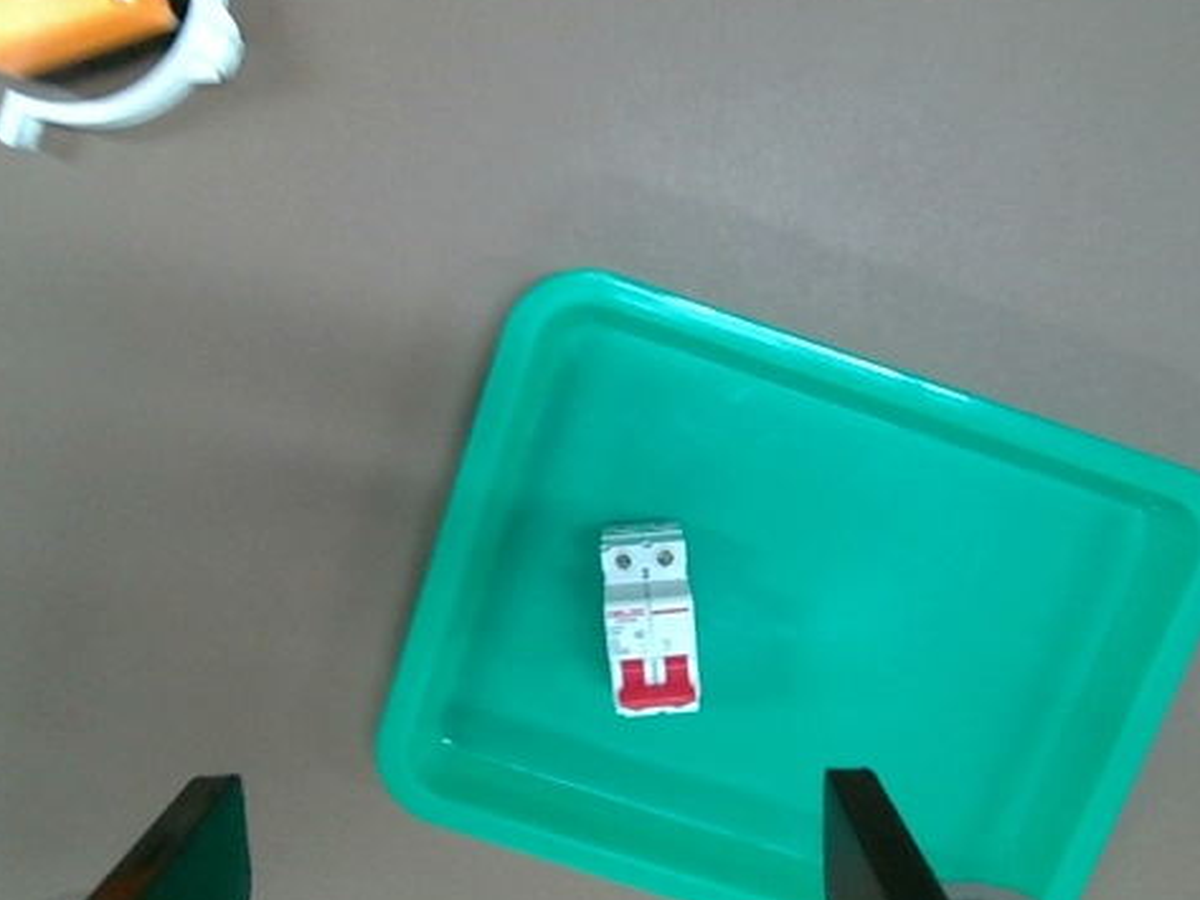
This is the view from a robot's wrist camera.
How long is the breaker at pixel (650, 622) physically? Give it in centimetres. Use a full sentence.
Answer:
Taking its longest dimension, the breaker at pixel (650, 622) measures about 7.6 cm.
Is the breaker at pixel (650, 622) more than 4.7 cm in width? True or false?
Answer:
false
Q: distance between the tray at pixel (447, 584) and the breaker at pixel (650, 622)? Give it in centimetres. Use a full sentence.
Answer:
Between the tray at pixel (447, 584) and the breaker at pixel (650, 622), the distance is 9.6 cm.
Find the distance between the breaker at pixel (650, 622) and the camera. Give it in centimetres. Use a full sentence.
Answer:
The distance from the camera to the breaker at pixel (650, 622) is 38.8 cm.
